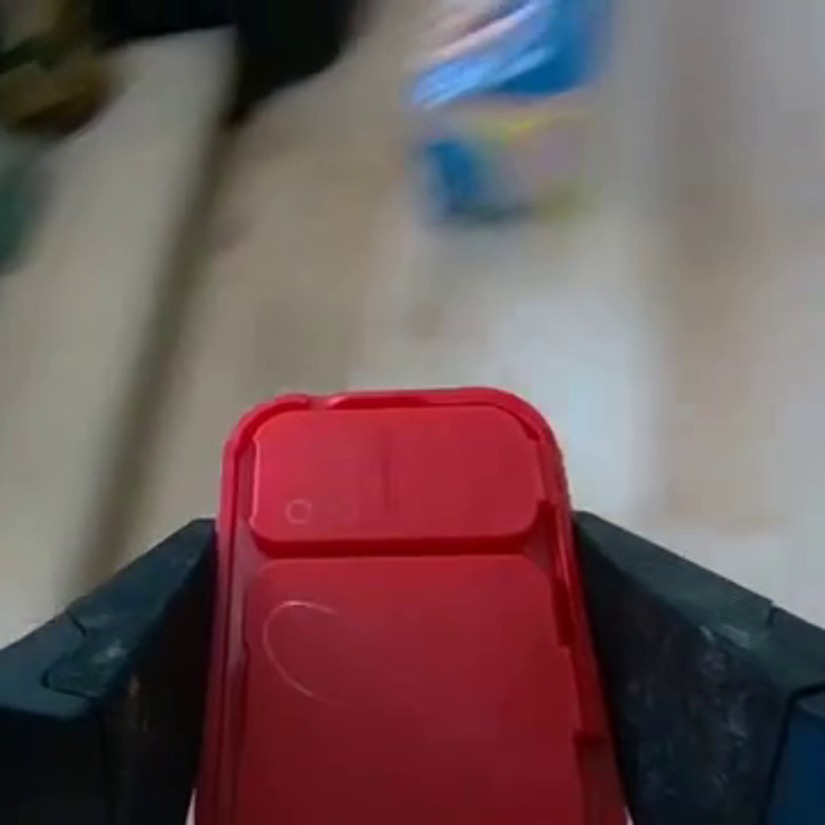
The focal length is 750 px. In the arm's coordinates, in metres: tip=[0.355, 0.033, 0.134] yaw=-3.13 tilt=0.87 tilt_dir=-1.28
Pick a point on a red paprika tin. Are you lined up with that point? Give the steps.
Red paprika tin: at (397, 601)
Spot straight below the gripper: (385, 547)
Gap right in the picture ≈ 0.005 m
Gap up in the picture ≈ -0.013 m
Picture right, in the arm's axes = (cos(yaw), sin(yaw)) = (cos(-3.13), sin(-3.13)) = (-1.000, -0.012)
Picture up, in the arm's axes = (-sin(yaw), cos(yaw)) = (0.012, -1.000)
Move = gap right × picture right + gap up × picture up = 0.005 × (-1.000, -0.012) + (-0.013) × (0.012, -1.000) = (-0.005, 0.013) m
Goal = tip + move = (0.355, 0.033) + (-0.005, 0.013) = (0.350, 0.046) m
Length of the move = √((-0.005)² + 0.013²) = 0.014 m
Lined up (within 0.02 m)? 0.014 < 0.02, so yes
